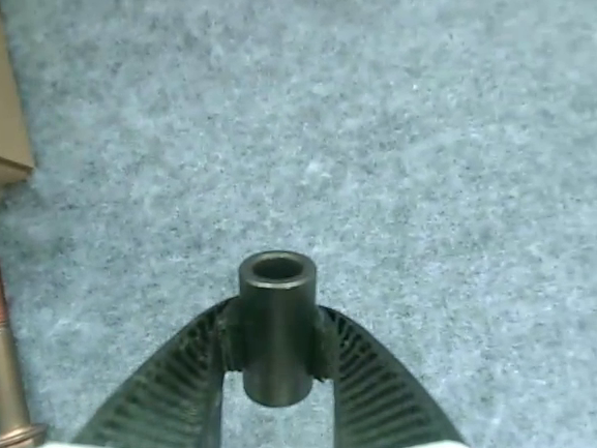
The held sleeve at 273,328 lies at roughly 4.2 inches from the camera.
The camera's distance to the spot at 40,323 comes out to 6.8 inches.
The camera depth at the spot at 295,5 is 6.9 inches.
The camera's distance to the spot at 315,259 comes out to 6.6 inches.
The estimated depth of the spot at 207,183 from the camera is 6.8 inches.
